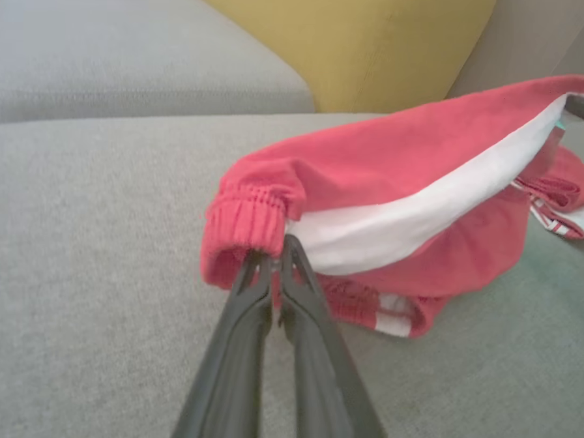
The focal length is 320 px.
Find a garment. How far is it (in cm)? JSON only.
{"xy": [385, 188], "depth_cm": 14.5}
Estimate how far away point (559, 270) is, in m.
0.272
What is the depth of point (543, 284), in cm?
25.3
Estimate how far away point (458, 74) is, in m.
0.725
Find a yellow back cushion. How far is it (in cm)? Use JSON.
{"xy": [373, 29], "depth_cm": 55.7}
